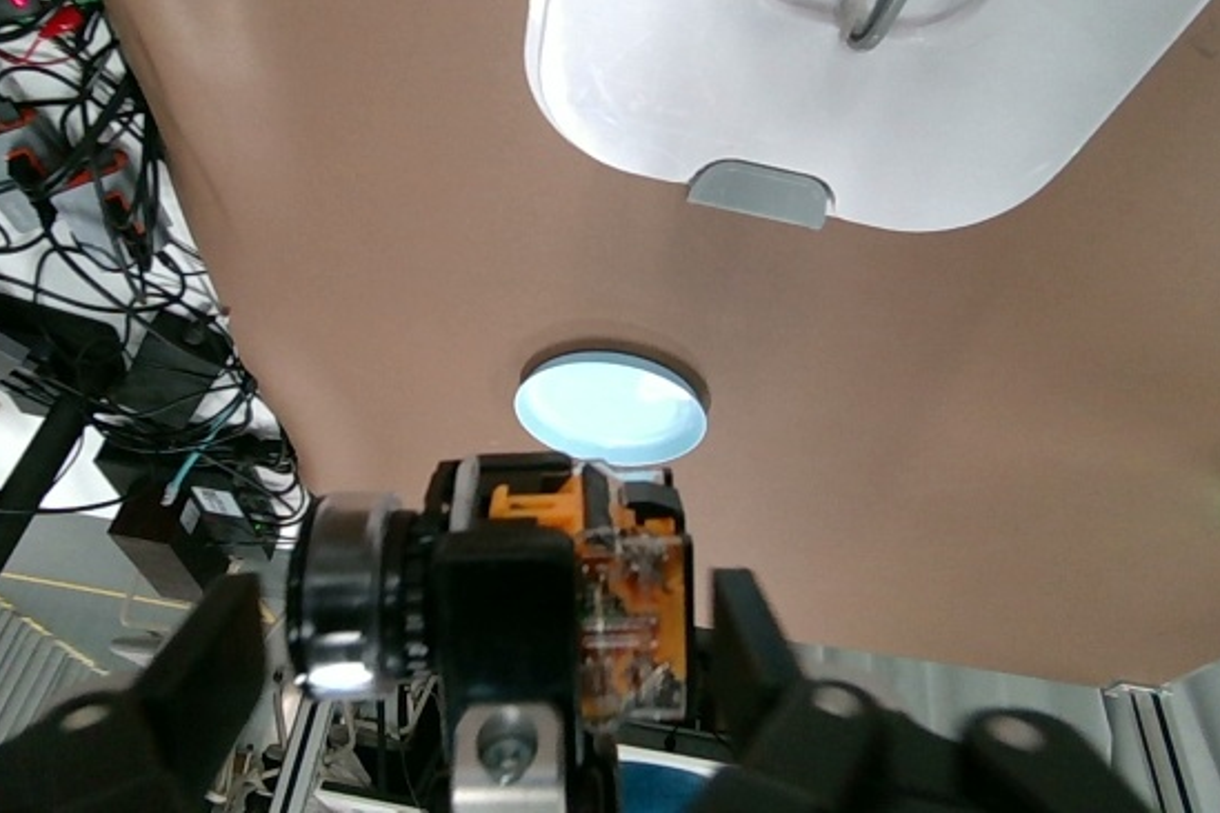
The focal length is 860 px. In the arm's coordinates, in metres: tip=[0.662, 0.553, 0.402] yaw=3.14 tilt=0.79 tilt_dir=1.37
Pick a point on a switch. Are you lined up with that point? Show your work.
Switch: at (596, 603)
Where the gripper would land if it went straight down: (486, 596)
Error right in the image ≈ 0.020 m
Error up in the image ≈ 0.004 m
Image right, in the arm's axes = (cos(yaw), sin(yaw)) = (cos(3.14), sin(3.14)) = (-1.000, 0.002)
Image up, in the arm's axes = (-sin(yaw), cos(yaw)) = (-0.002, -1.000)
Move = error right × image right + error up × image up = 0.020 × (-1.000, 0.002) + 0.004 × (-0.002, -1.000) = (-0.020, -0.004) m
Target = tip + move = (0.662, 0.553) + (-0.020, -0.004) = (0.642, 0.549) m
Length of the move = √((-0.020)² + (-0.004)²) = 0.02040 m
Lined up (within 0.02 m)? 0.02040 ≥ 0.02, so no
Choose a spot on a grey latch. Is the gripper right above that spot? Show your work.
Grey latch: at (758, 192)
Where the gripper would land if it went straight down: (486, 596)
Error right in the image ≈ 0.067 m
Error up in the image ≈ -0.115 m, after correcting for the viewing angle (in raw pixels, the point is above the landing spot)
Image right, in the arm's axes = (cos(yaw), sin(yaw)) = (cos(3.14), sin(3.14)) = (-1.000, 0.002)
Image up, in the arm's axes = (-sin(yaw), cos(yaw)) = (-0.002, -1.000)
Move = error right × image right + error up × image up = 0.067 × (-1.000, 0.002) + (-0.115) × (-0.002, -1.000) = (-0.067, 0.115) m
Target = tip + move = (0.662, 0.553) + (-0.067, 0.115) = (0.595, 0.668) m
Length of the move = √((-0.067)² + 0.115²) = 0.133 m
Lined up (within 0.02 m)? 0.133 ≥ 0.02, so no
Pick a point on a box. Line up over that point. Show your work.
Box: at (894, 16)
Where the gripper would land if it went straight down: (486, 596)
Error right in the image ≈ 0.091 m
Error up in the image ≈ 0.001 m
Image right, in the arm's axes = (cos(yaw), sin(yaw)) = (cos(3.14), sin(3.14)) = (-1.000, 0.002)
Image up, in the arm's axes = (-sin(yaw), cos(yaw)) = (-0.002, -1.000)
Move = error right × image right + error up × image up = 0.091 × (-1.000, 0.002) + 0.001 × (-0.002, -1.000) = (-0.091, -0.001) m
Target = tip + move = (0.662, 0.553) + (-0.091, -0.001) = (0.571, 0.552) m
Length of the move = √((-0.091)² + (-0.001)²) = 0.091 m
Lined up before moving (within 0.02 m)? 0.091 ≥ 0.02, so no
